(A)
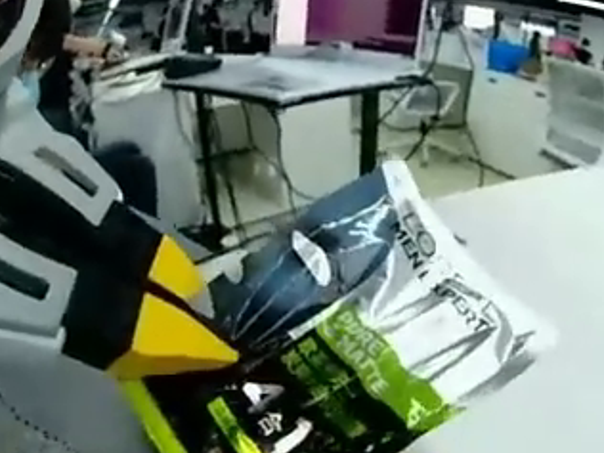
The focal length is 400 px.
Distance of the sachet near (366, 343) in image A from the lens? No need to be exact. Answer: The camera is 148 mm from the sachet near (366, 343) in image A.
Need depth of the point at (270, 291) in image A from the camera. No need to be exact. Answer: Roughly 161 mm.
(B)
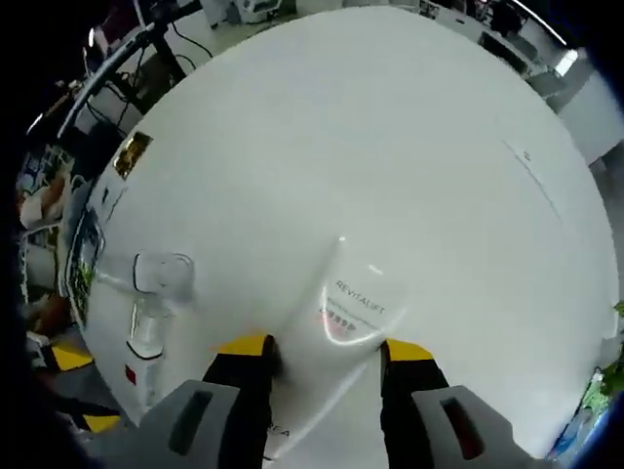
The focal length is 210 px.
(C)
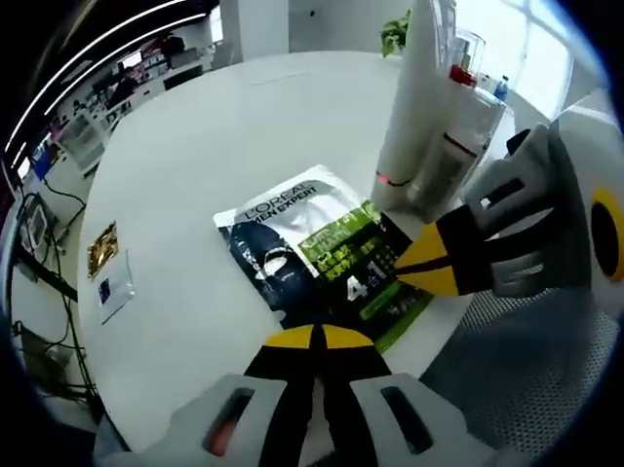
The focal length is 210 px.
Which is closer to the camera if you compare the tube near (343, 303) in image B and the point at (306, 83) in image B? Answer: It's the tube near (343, 303) in image B.
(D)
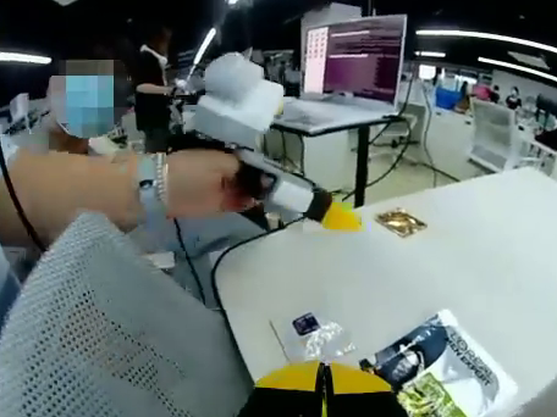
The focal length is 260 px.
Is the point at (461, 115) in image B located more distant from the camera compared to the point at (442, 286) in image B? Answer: Yep.
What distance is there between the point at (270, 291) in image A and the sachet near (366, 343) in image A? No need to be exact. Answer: Close to 43 mm.
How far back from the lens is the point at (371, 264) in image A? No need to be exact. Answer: It's roughly 167 mm from the lens.
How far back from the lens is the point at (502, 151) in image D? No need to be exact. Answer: Approximately 1320 mm.
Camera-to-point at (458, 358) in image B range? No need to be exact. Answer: The point at (458, 358) in image B sits about 117 mm away.
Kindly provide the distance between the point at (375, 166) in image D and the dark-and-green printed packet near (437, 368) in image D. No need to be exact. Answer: Looks like 2785 mm.
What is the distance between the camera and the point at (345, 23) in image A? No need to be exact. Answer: 609 mm.
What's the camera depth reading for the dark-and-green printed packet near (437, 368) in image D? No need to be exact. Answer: It's 153 mm away.
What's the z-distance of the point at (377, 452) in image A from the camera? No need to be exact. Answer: Close to 119 mm.
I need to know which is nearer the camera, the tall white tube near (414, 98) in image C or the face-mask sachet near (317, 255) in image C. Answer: The tall white tube is closer to the camera.
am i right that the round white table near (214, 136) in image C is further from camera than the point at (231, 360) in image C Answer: Yep.
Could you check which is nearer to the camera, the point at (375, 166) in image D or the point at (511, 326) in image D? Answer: Going with the point at (511, 326) in image D.
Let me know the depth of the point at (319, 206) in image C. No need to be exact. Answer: Its depth is about 171 mm.
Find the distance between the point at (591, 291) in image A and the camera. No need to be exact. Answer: Approximately 303 mm.
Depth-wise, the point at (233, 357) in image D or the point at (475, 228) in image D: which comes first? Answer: The point at (233, 357) in image D is nearer.
